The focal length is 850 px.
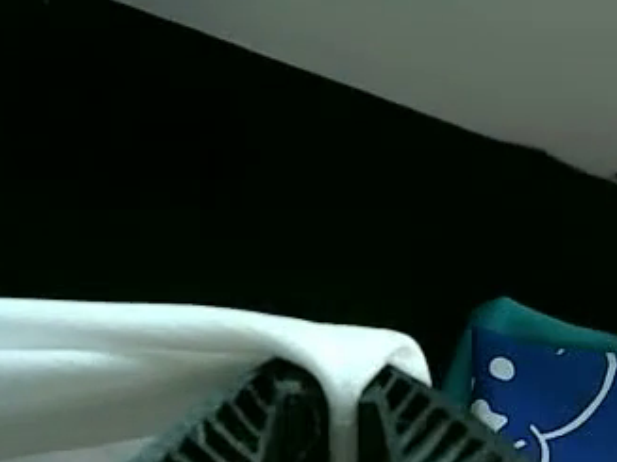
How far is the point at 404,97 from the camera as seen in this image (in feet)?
1.603

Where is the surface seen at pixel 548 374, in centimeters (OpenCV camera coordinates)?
(10.2, 6.1, 35.8)

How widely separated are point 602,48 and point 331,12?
142mm

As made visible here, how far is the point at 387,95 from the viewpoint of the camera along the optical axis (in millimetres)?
491

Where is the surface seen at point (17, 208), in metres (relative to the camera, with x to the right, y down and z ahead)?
(-0.136, -0.011, 0.414)

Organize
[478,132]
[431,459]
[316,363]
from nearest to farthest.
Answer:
[431,459]
[316,363]
[478,132]

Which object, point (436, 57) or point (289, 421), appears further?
point (436, 57)

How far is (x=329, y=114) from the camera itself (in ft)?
1.559

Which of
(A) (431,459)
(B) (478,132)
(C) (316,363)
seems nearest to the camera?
(A) (431,459)

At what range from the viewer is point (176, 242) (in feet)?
1.374

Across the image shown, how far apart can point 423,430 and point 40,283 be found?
0.318m

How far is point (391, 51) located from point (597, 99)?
0.374 ft

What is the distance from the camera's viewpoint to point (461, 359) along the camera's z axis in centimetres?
37.8

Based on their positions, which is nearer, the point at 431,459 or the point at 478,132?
the point at 431,459

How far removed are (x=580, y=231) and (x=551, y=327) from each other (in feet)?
0.333

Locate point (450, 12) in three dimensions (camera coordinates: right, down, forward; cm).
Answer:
(7.2, -11.2, 43.5)

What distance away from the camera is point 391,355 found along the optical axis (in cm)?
13.1

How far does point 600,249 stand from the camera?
45.8 centimetres

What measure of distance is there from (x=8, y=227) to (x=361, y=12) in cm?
20.5

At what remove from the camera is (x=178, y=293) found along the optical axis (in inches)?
15.96

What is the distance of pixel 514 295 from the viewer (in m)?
0.433

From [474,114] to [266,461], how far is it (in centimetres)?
40.1
